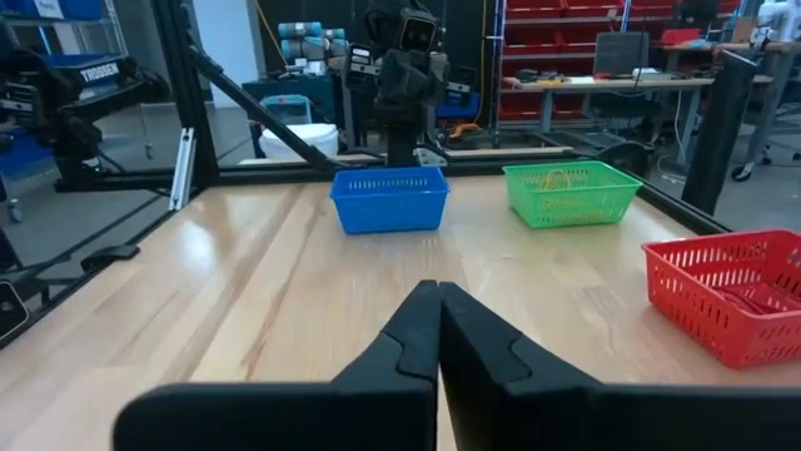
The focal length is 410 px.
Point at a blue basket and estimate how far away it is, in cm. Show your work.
Pixel: (388, 199)
Edge pixels: (336, 202), (446, 197)
Apparent size = sqrt((446 - 336)**2 + (202 - 197)**2) = 110 px
Actual size ~ 14.0 cm
Depth = focal length * actual size / apparent size = 410 * 14.0 / 110 = 52.2 cm
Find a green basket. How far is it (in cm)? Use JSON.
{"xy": [580, 193], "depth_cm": 50.1}
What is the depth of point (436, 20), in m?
0.54
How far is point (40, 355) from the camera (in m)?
0.34
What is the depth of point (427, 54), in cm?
55.5
